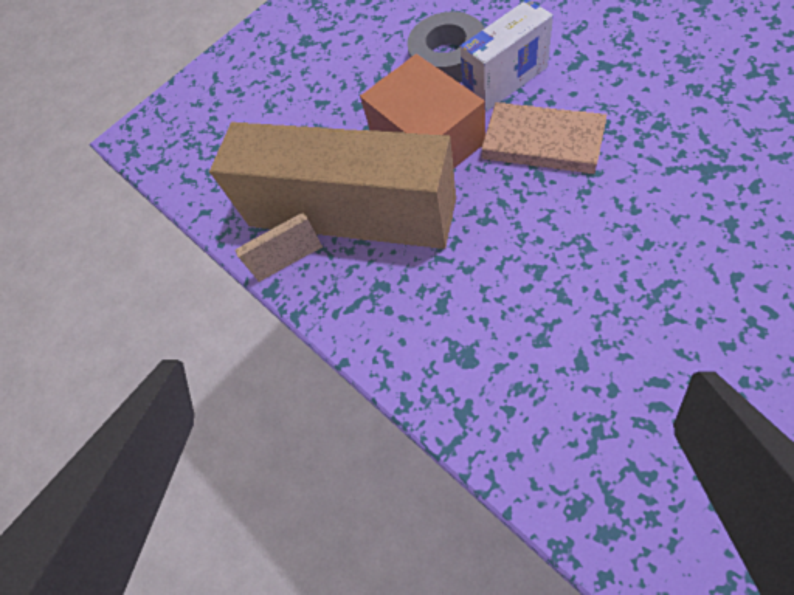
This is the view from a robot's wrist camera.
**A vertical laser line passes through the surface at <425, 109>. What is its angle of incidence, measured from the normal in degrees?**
0°.

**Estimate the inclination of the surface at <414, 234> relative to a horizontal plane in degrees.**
90°.

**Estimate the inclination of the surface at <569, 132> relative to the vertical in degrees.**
90°.

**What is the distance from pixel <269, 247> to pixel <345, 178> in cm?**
7.1 centimetres.

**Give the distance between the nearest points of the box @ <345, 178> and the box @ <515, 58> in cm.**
8.0 centimetres.

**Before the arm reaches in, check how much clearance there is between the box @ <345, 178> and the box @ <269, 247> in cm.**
0.5 centimetres.

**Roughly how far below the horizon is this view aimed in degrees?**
63°.

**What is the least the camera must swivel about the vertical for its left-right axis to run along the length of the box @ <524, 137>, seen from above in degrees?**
17°.

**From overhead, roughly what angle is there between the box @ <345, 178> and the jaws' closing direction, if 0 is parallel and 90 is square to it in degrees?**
12°.

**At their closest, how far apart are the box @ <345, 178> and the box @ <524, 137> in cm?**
3.8 centimetres.

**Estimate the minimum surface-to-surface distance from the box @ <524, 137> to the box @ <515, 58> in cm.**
0.5 centimetres.

